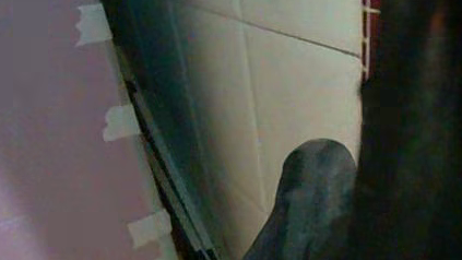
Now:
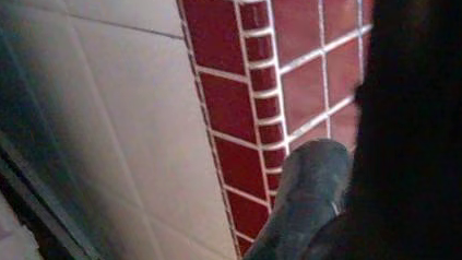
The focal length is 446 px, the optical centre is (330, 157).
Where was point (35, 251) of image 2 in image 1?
[168, 233]
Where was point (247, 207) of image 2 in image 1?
hidden
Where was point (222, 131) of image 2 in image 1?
hidden
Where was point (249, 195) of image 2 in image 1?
hidden
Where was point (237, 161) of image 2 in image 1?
hidden
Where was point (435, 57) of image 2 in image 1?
on the gripper
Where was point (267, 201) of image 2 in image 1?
hidden
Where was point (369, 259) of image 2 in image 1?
on the gripper
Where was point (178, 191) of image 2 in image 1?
hidden
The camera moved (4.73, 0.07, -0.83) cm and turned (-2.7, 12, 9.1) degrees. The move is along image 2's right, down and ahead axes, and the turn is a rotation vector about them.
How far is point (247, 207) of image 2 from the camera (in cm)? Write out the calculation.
In image 1: hidden, so can't triangulate
Depth ~ 37.1 cm
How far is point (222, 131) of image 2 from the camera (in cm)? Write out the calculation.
In image 1: hidden, so can't triangulate
Depth ~ 33.7 cm
